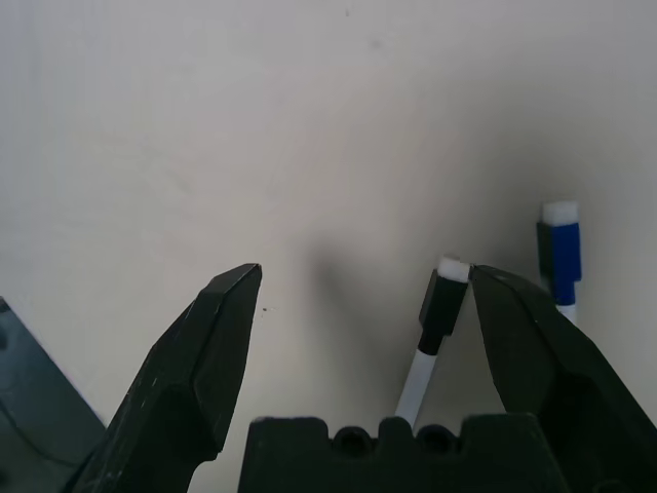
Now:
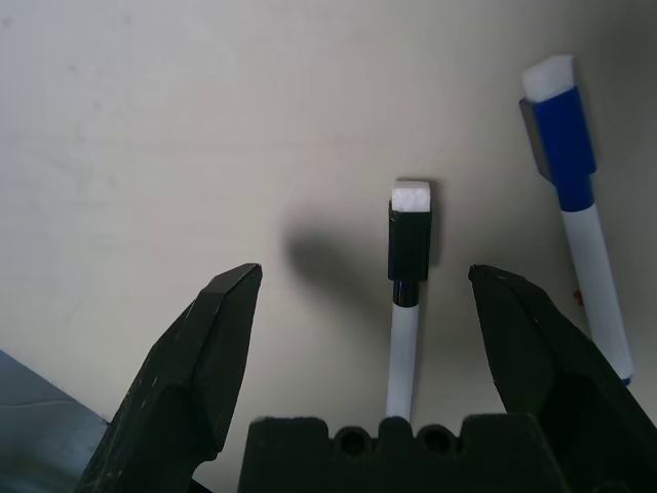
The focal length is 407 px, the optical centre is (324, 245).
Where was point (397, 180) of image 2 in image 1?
[443, 255]
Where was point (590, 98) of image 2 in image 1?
[582, 232]
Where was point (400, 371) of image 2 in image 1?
[405, 413]
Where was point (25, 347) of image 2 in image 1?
[49, 327]
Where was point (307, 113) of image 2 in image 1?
[395, 191]
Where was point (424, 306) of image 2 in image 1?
[437, 359]
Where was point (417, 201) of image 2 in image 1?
[459, 273]
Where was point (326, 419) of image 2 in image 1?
hidden
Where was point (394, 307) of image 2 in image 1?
[417, 353]
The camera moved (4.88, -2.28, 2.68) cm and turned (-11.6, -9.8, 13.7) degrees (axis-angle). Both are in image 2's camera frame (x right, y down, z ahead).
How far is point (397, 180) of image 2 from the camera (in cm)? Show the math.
Match in image 1: (443, 255)
Lens distortion: small
Without the rotation = (443, 255) rotated by (11.6, 9.8, -13.7) degrees = (515, 130)
Shift in x = 515 - 397 = 118 px
Pixels from centre = 515 - 324 = 191 px
Depth = (focal length * move right - pixels from centre * move ahead) / shift = (407 * 4.88 - 191 * 2.68) / 118 = (1986.16 - 511.88) / 118 = 1474.28 / 118 = 12.5 cm
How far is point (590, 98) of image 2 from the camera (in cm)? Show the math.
Match in image 1: (582, 232)
Lens distortion: small
Without the rotation = (582, 232) rotated by (11.6, 9.8, -13.7) degrees = (684, 57)
Shift in x = 684 - 590 = 94 px
Pixels from centre = 684 - 324 = 360 px
Depth = (focal length * move right - pixels from centre * move ahead) / shift = (407 * 4.88 - 360 * 2.68) / 94 = (1986.16 - 964.8) / 94 = 1021.36 / 94 = 10.9 cm
